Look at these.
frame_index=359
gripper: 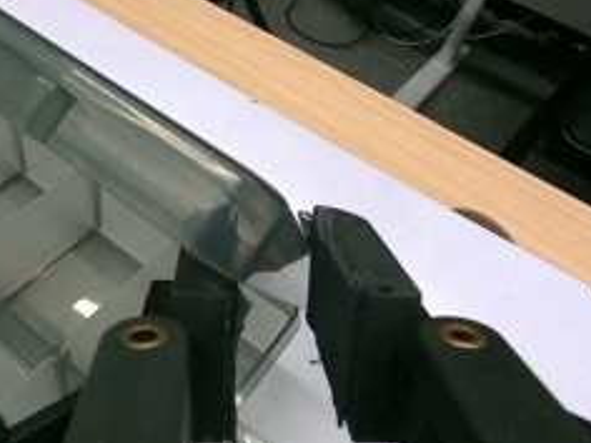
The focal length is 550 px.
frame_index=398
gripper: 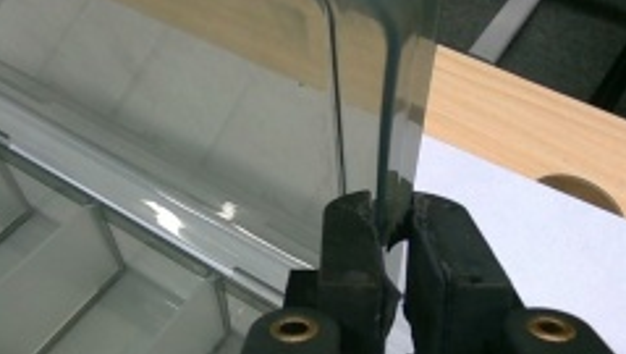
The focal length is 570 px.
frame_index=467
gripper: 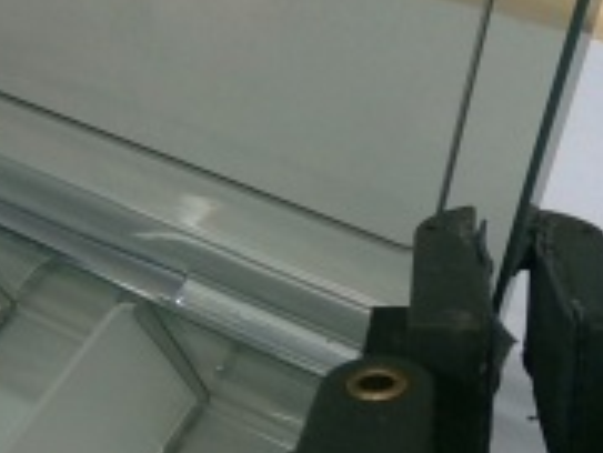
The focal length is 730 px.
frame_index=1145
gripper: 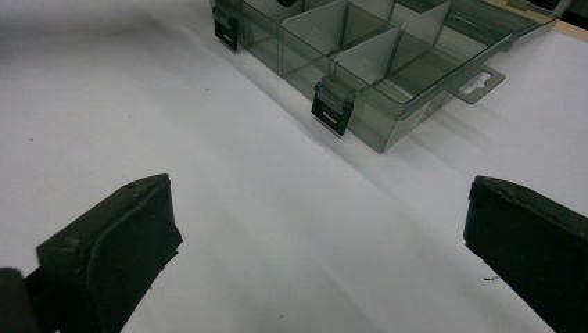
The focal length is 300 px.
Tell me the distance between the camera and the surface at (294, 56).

19.5 cm.

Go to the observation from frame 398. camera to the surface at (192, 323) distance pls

Roughly 17.1 cm.

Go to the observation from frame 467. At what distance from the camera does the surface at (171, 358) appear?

Close to 11.7 cm.

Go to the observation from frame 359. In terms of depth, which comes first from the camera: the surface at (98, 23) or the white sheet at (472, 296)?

The white sheet at (472, 296), it seems.

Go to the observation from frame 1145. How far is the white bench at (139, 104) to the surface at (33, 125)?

Best guess: 6.2 cm.

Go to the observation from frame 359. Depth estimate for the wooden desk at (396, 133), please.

Approximately 36.9 cm.

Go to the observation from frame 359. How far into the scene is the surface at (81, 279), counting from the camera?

Estimated at 21.8 cm.

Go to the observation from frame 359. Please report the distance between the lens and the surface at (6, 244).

Roughly 18.3 cm.

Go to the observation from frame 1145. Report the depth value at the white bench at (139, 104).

20.2 cm.

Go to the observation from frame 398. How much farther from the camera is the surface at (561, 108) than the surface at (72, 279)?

Something like 12.9 cm.

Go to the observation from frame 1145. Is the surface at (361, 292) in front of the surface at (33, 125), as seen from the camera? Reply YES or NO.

YES

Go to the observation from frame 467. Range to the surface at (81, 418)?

About 11.4 cm from the camera.

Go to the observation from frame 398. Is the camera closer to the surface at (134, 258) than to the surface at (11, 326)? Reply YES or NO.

NO

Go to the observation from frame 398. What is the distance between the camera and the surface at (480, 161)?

I'd say 26.0 cm.

